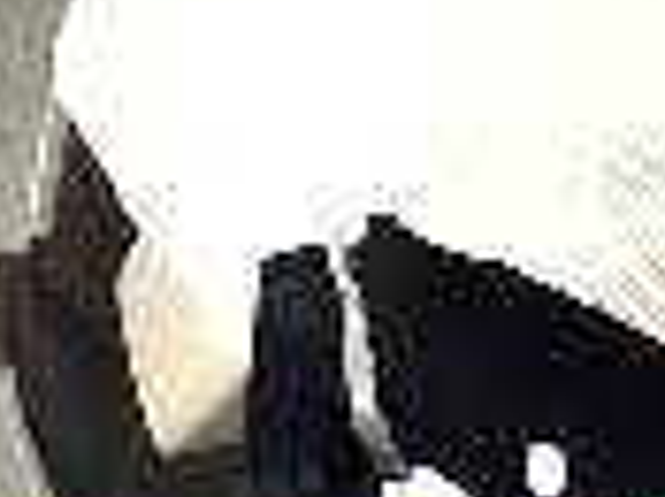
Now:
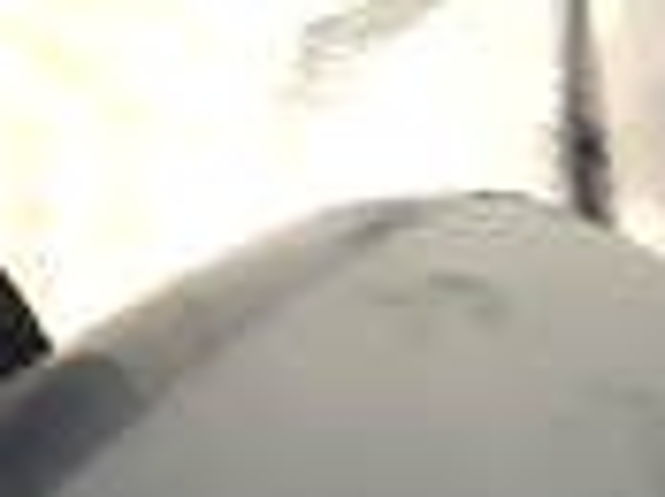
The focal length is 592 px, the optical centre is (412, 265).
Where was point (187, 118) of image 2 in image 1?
out of view
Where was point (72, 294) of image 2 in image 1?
[160, 143]
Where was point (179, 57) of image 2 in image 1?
out of view
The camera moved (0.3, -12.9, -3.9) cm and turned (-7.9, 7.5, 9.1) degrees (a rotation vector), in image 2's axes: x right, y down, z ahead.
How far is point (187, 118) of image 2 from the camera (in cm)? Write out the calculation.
In image 1: out of view, so can't triangulate
Depth by eye: about 28.7 cm
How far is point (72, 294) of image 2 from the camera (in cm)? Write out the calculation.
In image 1: (160, 143)
Lens distortion: too large to triangulate
Depth by eye: about 40.3 cm
